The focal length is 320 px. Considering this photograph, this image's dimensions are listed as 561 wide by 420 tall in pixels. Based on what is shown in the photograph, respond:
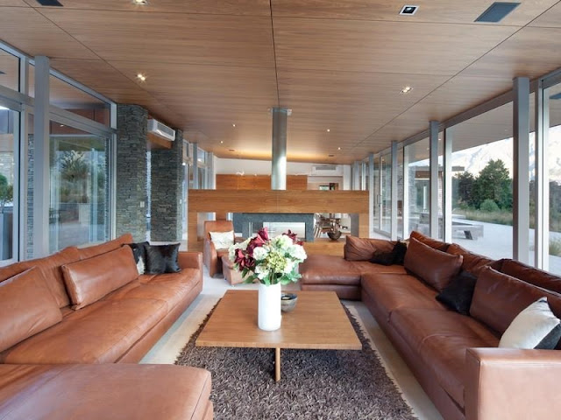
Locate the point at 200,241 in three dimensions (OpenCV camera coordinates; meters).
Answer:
(-1.57, 0.63, 6.31)

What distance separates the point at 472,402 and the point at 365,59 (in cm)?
344

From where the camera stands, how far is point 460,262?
301 cm

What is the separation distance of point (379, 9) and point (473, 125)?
4150 mm

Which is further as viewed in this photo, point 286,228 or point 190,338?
point 286,228

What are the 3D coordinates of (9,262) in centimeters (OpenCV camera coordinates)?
(-327, 64, 388)

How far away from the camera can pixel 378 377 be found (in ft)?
7.39

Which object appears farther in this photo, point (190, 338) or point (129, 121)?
point (129, 121)

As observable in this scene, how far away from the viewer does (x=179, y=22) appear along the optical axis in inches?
116

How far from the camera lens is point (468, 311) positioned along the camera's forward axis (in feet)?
8.11

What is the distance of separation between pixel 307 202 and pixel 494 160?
325 centimetres

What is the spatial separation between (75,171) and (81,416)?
4.90 metres

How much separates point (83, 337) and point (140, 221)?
460 centimetres

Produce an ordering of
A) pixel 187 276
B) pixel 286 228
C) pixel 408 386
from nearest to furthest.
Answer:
pixel 408 386 → pixel 187 276 → pixel 286 228

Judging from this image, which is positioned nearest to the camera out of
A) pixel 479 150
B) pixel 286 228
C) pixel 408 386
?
pixel 408 386

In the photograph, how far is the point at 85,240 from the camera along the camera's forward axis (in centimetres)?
548

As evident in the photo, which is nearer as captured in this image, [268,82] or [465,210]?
[268,82]

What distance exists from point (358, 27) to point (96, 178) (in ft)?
16.2

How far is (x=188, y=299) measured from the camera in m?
3.38

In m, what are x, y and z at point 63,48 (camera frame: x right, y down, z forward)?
(-2.41, -1.80, 3.59)

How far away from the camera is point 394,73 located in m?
4.09

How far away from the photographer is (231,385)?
215cm

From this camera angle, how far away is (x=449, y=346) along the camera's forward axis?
73.7 inches
